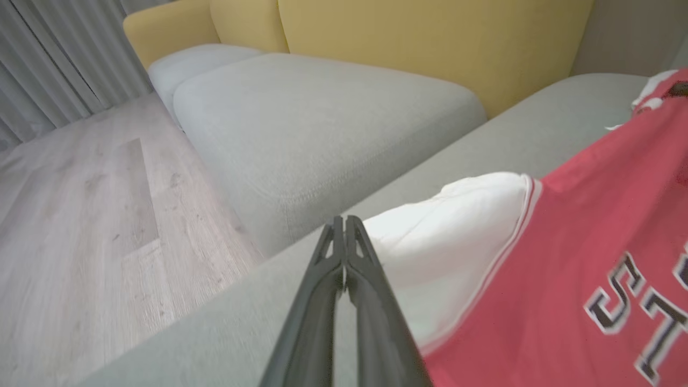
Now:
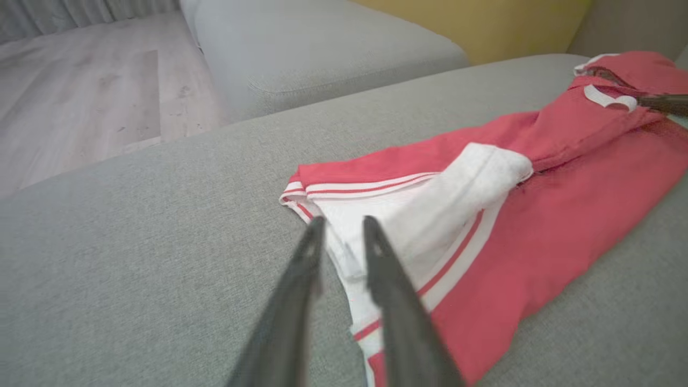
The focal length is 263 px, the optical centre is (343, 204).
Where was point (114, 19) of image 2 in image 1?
[91, 113]
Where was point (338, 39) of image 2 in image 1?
[342, 113]
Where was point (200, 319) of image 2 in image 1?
out of view
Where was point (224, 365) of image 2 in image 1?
out of view
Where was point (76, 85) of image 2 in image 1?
[61, 193]
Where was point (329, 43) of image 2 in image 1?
[334, 121]
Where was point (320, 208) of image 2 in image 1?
out of view
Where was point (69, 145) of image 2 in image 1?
[63, 268]
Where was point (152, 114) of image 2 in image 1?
[146, 212]
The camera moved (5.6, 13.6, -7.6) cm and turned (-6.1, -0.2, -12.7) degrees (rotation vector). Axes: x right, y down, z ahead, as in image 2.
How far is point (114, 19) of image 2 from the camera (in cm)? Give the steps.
Same point in image 1: (91, 113)
Lens distortion: too large to triangulate
Estimated depth: about 238.5 cm
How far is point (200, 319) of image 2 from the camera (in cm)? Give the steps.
Same point in image 1: out of view, so can't triangulate
Estimated depth: about 15.6 cm
